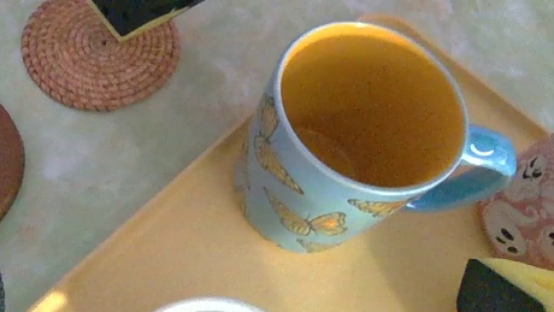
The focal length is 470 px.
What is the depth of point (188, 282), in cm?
26.2
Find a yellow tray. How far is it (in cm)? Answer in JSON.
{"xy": [369, 305], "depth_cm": 27.0}
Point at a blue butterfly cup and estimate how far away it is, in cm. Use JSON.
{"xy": [360, 136], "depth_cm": 28.4}
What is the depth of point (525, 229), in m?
0.26
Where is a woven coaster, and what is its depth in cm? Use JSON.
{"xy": [87, 70], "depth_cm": 31.8}
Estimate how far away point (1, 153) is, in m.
0.28
